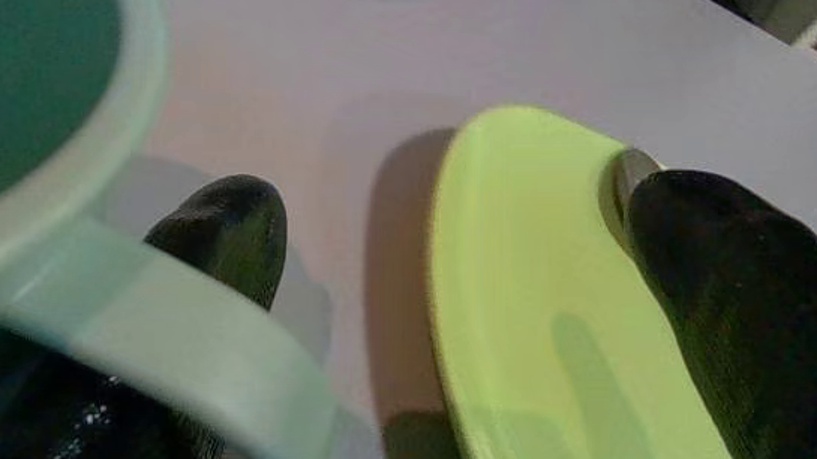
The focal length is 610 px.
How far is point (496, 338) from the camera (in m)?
0.15
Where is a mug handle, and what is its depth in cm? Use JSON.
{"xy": [113, 303], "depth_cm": 6.2}
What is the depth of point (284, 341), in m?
0.07
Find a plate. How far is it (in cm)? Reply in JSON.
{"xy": [579, 416], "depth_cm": 15.5}
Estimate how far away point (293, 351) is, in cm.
6.8
